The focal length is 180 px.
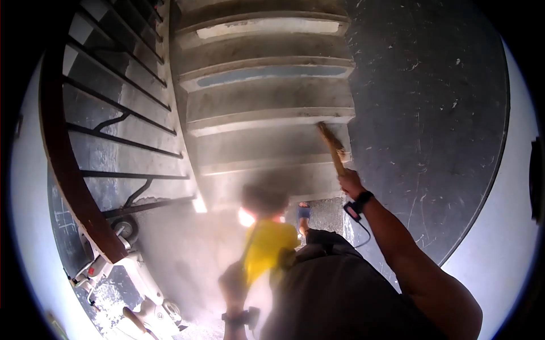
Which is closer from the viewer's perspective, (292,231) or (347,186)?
(347,186)

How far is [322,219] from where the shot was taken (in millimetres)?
1316

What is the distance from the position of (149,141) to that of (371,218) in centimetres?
178.0

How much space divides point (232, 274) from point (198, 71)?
3.149ft

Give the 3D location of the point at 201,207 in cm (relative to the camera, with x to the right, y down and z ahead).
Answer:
(-58.1, 20.4, 121.7)

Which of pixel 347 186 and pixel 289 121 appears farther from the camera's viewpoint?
pixel 289 121

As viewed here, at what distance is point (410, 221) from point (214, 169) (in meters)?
1.178

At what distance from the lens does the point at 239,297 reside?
35.5cm

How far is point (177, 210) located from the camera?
1.232m

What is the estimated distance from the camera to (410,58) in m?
0.372

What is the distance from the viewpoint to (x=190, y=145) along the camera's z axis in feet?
3.418

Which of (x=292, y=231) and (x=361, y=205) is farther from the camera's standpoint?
(x=292, y=231)

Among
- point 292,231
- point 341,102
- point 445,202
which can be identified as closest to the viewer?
point 445,202

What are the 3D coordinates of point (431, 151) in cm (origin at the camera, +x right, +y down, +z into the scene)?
(51.9, -9.9, 41.7)

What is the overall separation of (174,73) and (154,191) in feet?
3.759

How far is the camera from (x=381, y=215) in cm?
38.9

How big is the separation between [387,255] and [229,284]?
1.305ft

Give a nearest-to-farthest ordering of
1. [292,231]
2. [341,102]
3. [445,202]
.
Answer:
[445,202] < [292,231] < [341,102]

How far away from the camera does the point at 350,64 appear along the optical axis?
76.6 centimetres

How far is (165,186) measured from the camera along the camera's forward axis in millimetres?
1349

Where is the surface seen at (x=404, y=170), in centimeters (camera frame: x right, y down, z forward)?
(52.0, -4.3, 58.3)

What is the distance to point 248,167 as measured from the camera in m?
1.145

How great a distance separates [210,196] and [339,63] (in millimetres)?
1230
